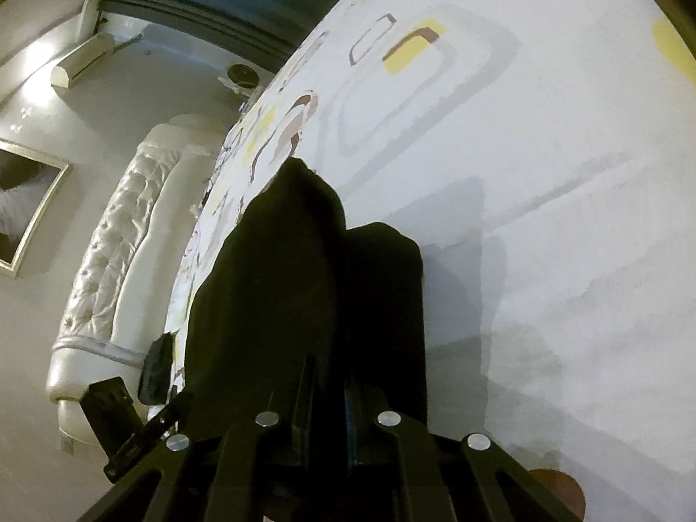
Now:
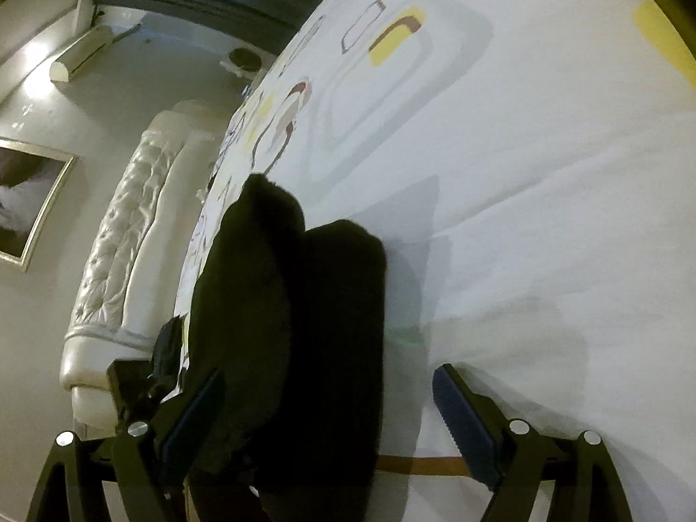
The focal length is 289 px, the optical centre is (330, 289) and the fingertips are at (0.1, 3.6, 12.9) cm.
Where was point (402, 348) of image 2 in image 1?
[449, 360]
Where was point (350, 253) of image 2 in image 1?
[390, 257]
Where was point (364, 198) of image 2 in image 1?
[390, 203]
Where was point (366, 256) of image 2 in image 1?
[407, 260]
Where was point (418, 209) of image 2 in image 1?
[457, 211]
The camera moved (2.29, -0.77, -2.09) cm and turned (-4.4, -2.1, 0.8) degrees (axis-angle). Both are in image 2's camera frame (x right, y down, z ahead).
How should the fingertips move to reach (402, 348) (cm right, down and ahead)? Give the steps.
In image 1: (449, 360)
Lens distortion: too large to triangulate
Estimated depth ≈ 13.7 cm
Right of the camera = (x − centre x) × depth ÷ focal length = (402 − 330) × 13.7 ÷ 289 = 3.4 cm
Down from the camera = (y − centre y) × depth ÷ focal length = (348 − 289) × 13.7 ÷ 289 = 2.8 cm
Offset = (right, down, depth) − fingertips = (3.4, 2.8, 13.7) − (0.1, 3.6, 12.9) = (3.3, -0.8, 0.8) cm
Between the fingers? maybe
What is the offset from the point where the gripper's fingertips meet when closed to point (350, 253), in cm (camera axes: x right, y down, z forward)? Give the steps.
In image 1: (390, 257)
Lens distortion: small
Without the rotation = (390, 257) rotated by (4.4, 2.1, -0.8) degrees = (401, 233)
Shift in x = 401 − 350 = 51 px
Pixels from centre = 401 − 330 = 71 px
Depth = (focal length × move right − pixels from centre × move ahead) ÷ shift = (289 × 2.29 − 71 × (-2.09)) ÷ 51 = (661.81 − (-148.39)) ÷ 51 = 810.2 ÷ 51 = 15.9 cm
Right of the camera = (x − centre x) × depth ÷ focal length = (350 − 330) × 15.9 ÷ 289 = 1.1 cm
Down from the camera = (y − centre y) × depth ÷ focal length = (253 − 289) × 15.9 ÷ 289 = -2.0 cm
Offset = (right, down, depth) − fingertips = (1.1, -2.0, 15.9) − (0.1, 3.6, 12.9) = (1.0, -5.6, 3.0) cm
Between the fingers? no
